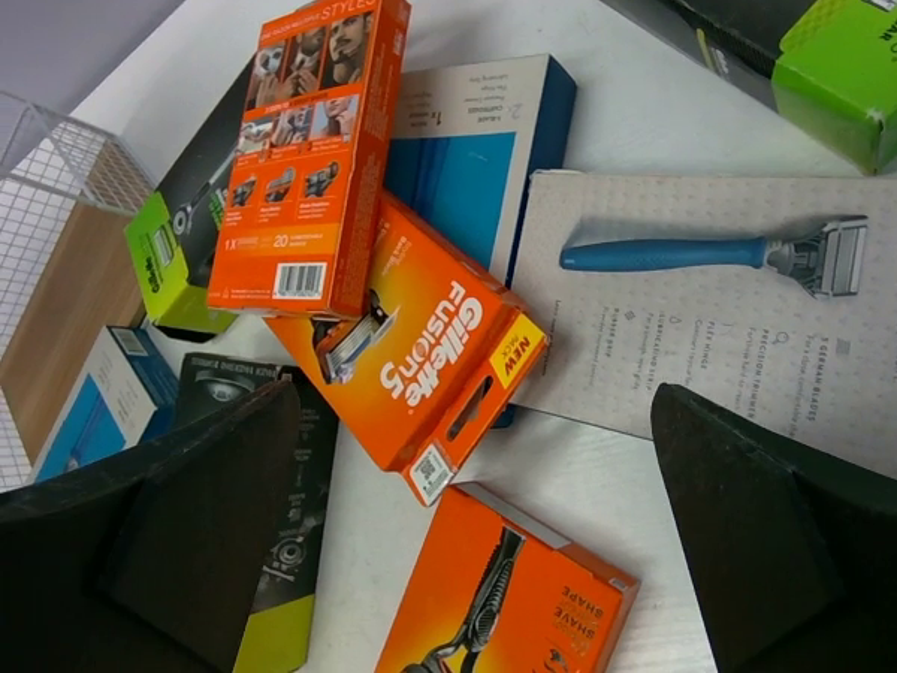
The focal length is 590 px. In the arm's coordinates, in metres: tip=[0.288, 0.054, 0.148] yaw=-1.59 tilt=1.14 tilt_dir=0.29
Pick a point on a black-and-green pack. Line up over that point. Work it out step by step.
Black-and-green pack: pixel (842, 41)
Going straight down, the gripper lands at: (623, 399)
Gap right in the image ~ 0.091 m
Gap up in the image ~ 0.123 m
Image right, in the arm's axes = (cos(yaw), sin(yaw)) = (cos(-1.59), sin(-1.59)) = (-0.019, -1.000)
Image up, in the arm's axes = (-sin(yaw), cos(yaw)) = (1.000, -0.019)
Move = gap right * image right + gap up * image up = 0.091 * (-0.019, -1.000) + 0.123 * (1.000, -0.019) = (0.121, -0.093) m
Target = tip + move = (0.288, 0.054) + (0.121, -0.093) = (0.409, -0.039) m
Distance to move = sqrt(0.121**2 + (-0.093)**2) = 0.153 m
Lined up already (within 0.02 m)? 0.153 >= 0.02, so no
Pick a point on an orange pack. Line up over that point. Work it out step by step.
Orange pack: pixel (296, 232)
Going straight down, the gripper lands at: (623, 399)
Gap right in the image ~ -0.143 m
Gap up in the image ~ 0.082 m
Image right, in the arm's axes = (cos(yaw), sin(yaw)) = (cos(-1.59), sin(-1.59)) = (-0.019, -1.000)
Image up, in the arm's axes = (-sin(yaw), cos(yaw)) = (1.000, -0.019)
Move = gap right * image right + gap up * image up = -0.143 * (-0.019, -1.000) + 0.082 * (1.000, -0.019) = (0.085, 0.141) m
Target = tip + move = (0.288, 0.054) + (0.085, 0.141) = (0.373, 0.195) m
Distance to move = sqrt(0.085**2 + 0.141**2) = 0.165 m
Lined up already (within 0.02 m)? 0.165 >= 0.02, so no
